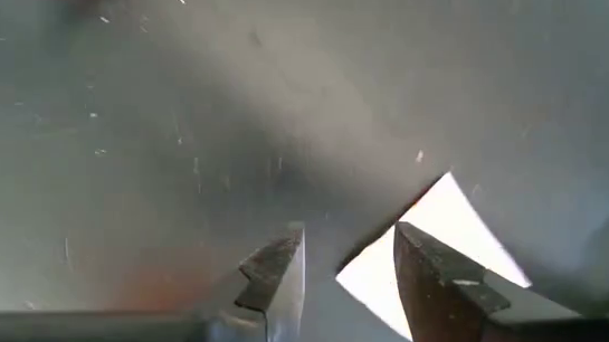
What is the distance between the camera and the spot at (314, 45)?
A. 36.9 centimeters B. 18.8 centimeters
B. 18.8 centimeters

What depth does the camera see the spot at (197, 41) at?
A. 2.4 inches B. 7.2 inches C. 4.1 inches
B. 7.2 inches

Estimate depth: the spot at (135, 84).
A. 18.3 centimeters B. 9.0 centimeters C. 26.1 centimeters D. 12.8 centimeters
A. 18.3 centimeters

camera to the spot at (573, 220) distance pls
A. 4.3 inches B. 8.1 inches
B. 8.1 inches

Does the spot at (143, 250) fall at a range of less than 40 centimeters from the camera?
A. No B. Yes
B. Yes

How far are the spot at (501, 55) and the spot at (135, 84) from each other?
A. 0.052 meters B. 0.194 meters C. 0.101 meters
B. 0.194 meters

